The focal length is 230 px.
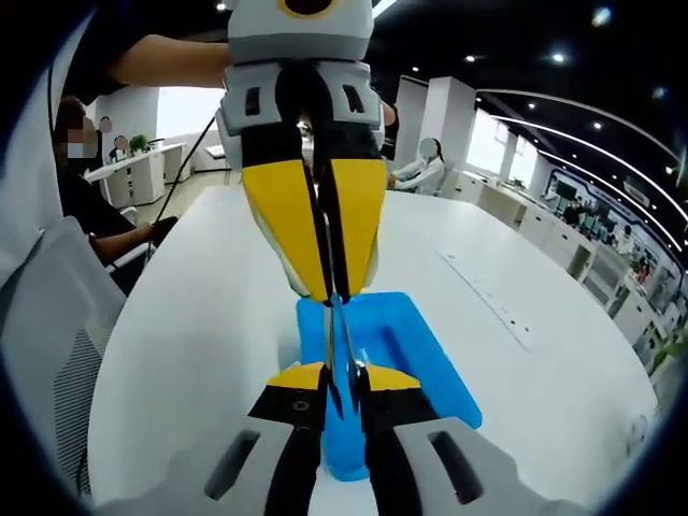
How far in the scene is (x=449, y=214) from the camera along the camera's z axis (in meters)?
0.738

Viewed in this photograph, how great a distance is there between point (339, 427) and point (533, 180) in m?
6.453

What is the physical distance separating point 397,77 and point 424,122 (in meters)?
2.851

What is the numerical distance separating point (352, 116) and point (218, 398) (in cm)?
23.4

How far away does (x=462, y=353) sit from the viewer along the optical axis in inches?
9.60

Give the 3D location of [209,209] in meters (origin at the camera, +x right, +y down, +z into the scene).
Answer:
(-0.348, -0.138, 0.493)

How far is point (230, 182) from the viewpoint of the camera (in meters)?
3.114

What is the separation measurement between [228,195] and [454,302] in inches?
25.34

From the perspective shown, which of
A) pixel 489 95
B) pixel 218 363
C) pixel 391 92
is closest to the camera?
pixel 218 363

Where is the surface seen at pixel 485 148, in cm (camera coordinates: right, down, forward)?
(321.2, -263.8, 403.3)

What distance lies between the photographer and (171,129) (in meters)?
2.883

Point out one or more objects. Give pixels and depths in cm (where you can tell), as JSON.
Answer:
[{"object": "container", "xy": [419, 356], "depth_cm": 20.8}, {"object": "tweezers", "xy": [329, 342]}]

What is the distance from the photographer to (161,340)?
186 mm

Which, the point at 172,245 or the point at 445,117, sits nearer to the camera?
the point at 172,245

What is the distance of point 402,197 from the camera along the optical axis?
31.57 inches

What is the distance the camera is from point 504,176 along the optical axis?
4.494 metres

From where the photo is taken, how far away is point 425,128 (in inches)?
144.06

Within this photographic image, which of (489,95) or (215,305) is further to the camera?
(489,95)
